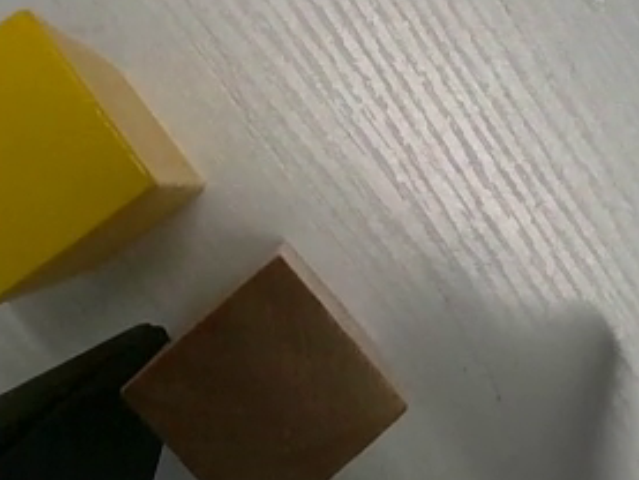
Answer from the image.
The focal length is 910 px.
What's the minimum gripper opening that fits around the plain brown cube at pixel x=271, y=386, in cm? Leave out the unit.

2.5

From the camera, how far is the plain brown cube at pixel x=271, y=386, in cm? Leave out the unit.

10.4

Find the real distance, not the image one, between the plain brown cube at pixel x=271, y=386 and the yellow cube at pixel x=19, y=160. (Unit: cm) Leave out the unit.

3.7

